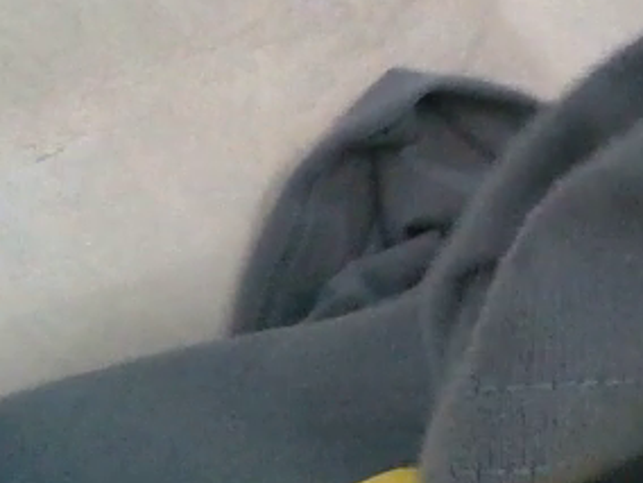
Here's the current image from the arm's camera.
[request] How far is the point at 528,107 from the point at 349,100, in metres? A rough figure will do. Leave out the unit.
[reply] 0.06
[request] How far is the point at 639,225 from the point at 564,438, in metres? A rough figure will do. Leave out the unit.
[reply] 0.02
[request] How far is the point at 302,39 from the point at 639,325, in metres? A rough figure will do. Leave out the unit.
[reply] 0.22
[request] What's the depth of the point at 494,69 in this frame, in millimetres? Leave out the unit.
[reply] 308
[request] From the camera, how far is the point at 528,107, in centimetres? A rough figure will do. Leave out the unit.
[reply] 29
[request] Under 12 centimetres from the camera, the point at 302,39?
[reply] no
